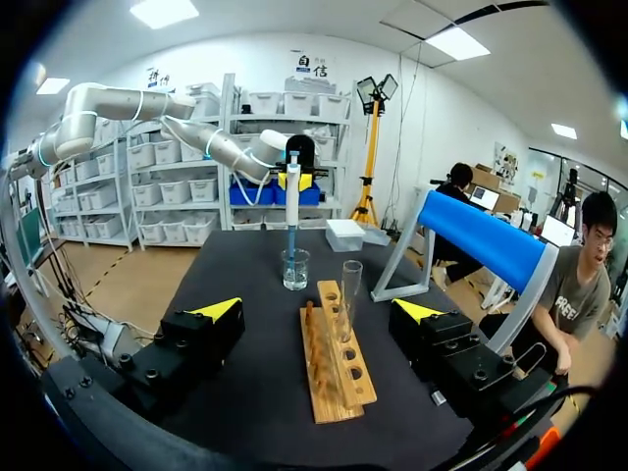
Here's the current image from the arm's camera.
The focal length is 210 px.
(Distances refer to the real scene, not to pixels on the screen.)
distance the spot at pixel (x=353, y=131) to the spot at pixel (x=355, y=403): 253 cm
the spot at pixel (x=353, y=131) z distance from camera: 226 cm
distance from camera to the spot at pixel (x=367, y=206): 215 cm
depth of the spot at pixel (x=461, y=148): 262 cm
distance from camera to the spot at pixel (x=355, y=403): 16 cm
the spot at pixel (x=415, y=82) z distance from camera: 212 cm
farther of the spot at pixel (x=258, y=97) and the spot at pixel (x=398, y=174): The spot at pixel (x=398, y=174)
